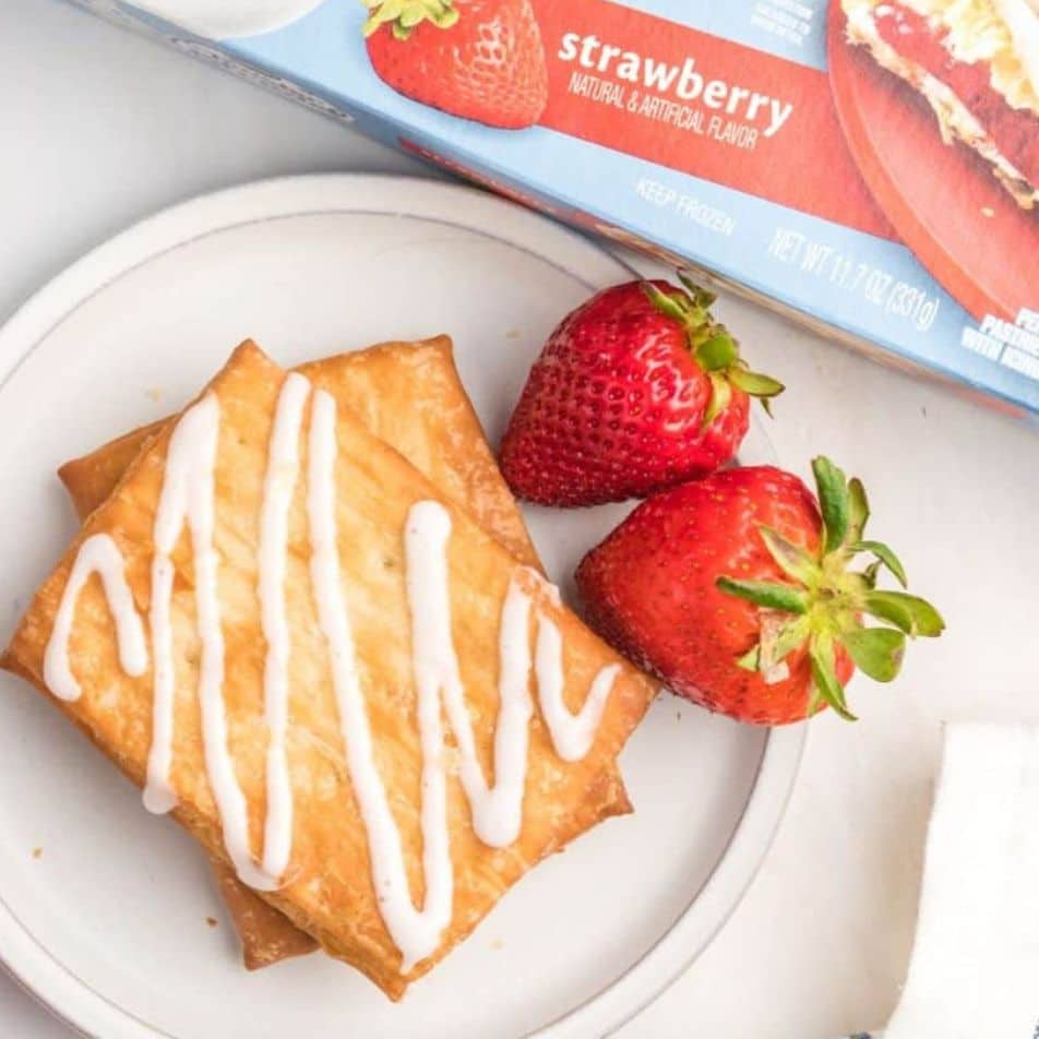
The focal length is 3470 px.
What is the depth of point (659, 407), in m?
0.648
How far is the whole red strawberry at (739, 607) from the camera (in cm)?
63.6
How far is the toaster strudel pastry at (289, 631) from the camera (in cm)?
64.0
